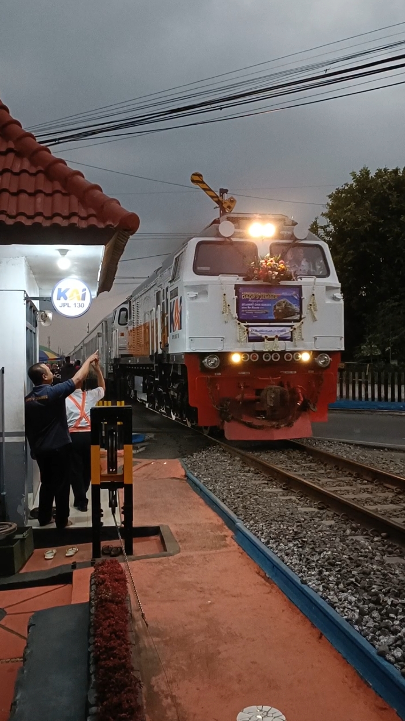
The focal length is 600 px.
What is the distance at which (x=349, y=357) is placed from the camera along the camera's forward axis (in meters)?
27.5

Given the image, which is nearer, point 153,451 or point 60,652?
point 60,652

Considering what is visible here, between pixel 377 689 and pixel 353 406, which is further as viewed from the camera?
pixel 353 406

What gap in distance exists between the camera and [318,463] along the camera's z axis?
31.8 feet

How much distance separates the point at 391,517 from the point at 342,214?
69.6 feet

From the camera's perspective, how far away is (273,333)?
1028cm

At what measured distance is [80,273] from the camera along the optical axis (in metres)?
6.95

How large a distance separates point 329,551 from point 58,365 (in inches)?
462

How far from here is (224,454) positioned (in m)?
10.6

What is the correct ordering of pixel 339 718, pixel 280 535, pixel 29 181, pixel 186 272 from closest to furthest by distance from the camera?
pixel 339 718 → pixel 29 181 → pixel 280 535 → pixel 186 272

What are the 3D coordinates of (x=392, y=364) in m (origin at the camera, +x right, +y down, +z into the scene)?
(7.30, 0.16, 23.13)

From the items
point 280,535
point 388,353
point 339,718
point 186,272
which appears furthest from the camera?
point 388,353

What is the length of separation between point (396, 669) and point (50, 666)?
169 cm

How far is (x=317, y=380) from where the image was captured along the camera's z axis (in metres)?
10.7

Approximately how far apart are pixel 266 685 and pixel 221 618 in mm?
854

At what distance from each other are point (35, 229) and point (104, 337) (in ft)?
70.0

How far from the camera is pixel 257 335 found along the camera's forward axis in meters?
10.2

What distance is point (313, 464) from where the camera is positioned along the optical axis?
953cm

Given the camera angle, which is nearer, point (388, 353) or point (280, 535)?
point (280, 535)

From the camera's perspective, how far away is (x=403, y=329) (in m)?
23.1

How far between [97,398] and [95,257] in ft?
5.22

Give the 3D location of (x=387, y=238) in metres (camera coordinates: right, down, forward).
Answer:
(7.71, -5.10, 25.00)

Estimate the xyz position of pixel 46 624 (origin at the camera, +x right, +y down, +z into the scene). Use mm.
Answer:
(-865, 1462, 3376)
